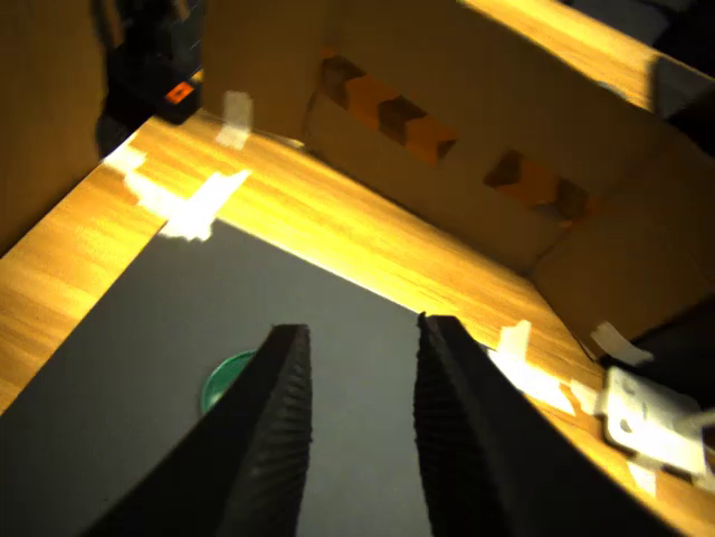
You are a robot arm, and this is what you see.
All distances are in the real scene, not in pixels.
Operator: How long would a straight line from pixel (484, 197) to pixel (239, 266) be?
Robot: 22.6 cm
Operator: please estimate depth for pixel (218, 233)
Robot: 59.0 cm
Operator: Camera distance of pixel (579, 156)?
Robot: 53.1 cm
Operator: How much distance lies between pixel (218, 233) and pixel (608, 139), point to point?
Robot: 32.5 cm
